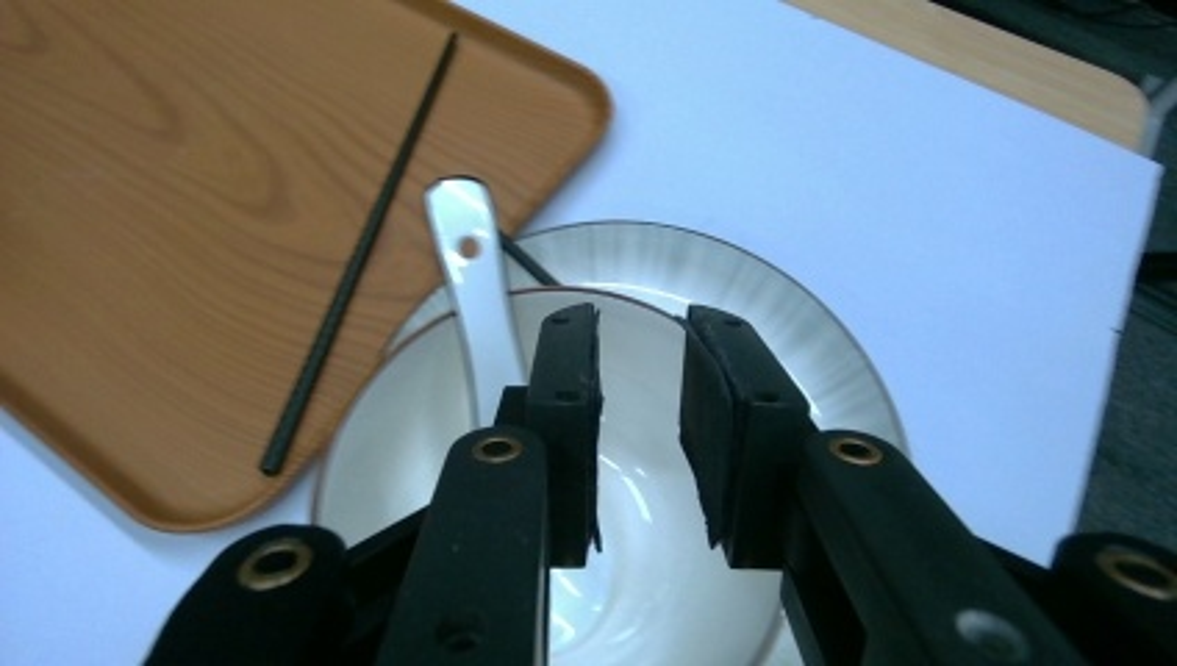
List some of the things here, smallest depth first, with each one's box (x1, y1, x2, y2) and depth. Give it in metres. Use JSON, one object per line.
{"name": "white spoon", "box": [425, 178, 525, 427], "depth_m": 0.160}
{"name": "white plate", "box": [316, 222, 902, 663], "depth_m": 0.180}
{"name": "white bowl", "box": [316, 289, 780, 666], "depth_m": 0.181}
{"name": "black chopstick", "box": [500, 230, 558, 286], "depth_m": 0.226}
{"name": "brown wooden tray", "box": [0, 0, 611, 530], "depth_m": 0.267}

